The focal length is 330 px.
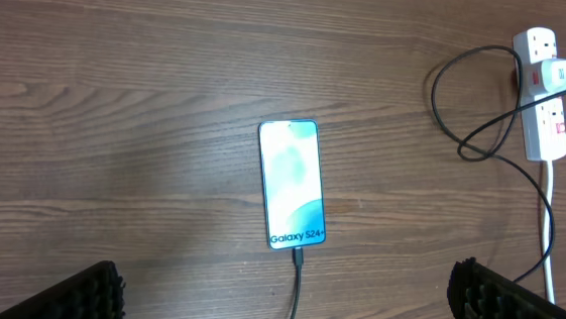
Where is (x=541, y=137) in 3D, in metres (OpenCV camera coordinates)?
(0.399, -0.033, 0.508)

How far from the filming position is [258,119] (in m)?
0.409

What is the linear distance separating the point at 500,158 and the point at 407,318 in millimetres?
280

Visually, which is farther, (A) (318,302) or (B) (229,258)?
(A) (318,302)

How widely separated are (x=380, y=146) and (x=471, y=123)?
0.538 feet

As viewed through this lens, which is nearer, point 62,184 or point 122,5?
point 62,184

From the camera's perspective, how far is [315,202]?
417mm

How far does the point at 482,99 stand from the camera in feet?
1.674

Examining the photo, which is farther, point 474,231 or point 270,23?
point 474,231

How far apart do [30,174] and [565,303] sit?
79.7 centimetres

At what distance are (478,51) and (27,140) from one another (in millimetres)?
616

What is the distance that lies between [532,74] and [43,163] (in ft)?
2.158

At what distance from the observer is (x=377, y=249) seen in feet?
1.478

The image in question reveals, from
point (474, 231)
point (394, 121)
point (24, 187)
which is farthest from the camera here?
point (474, 231)

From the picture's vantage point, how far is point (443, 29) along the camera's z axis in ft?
1.619

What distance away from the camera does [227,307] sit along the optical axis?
15.38 inches

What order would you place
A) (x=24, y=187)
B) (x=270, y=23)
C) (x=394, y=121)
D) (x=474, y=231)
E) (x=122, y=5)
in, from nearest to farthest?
(x=24, y=187)
(x=122, y=5)
(x=270, y=23)
(x=394, y=121)
(x=474, y=231)

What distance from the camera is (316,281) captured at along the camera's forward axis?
42.4 cm

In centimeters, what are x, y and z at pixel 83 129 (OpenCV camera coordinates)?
(-21.8, -3.2, 35.4)

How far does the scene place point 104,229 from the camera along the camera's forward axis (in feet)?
1.166

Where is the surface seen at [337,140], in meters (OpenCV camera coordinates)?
(0.072, -0.025, 0.439)

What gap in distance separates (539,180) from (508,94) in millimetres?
150

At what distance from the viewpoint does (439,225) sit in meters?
0.480
